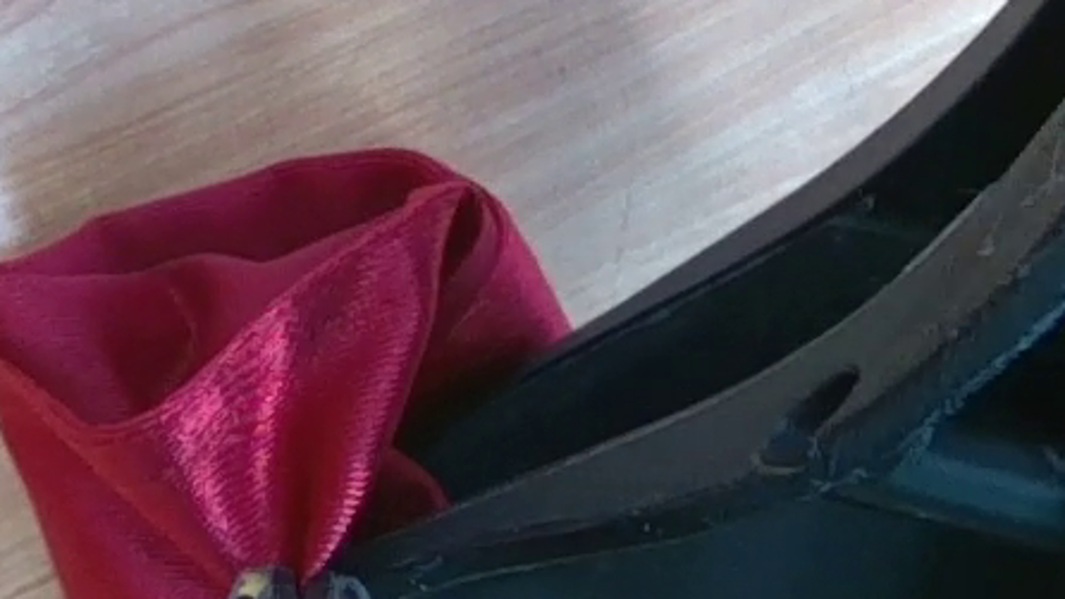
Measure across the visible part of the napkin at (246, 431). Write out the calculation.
Actual size: about 6.3 cm
Opposite edges: (34, 508), (564, 317)
Apparent size = sqrt((564 - 34)^2 + (508 - 317)^2) = 563 px
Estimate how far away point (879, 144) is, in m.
0.145
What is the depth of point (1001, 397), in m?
0.105
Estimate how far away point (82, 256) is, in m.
0.174
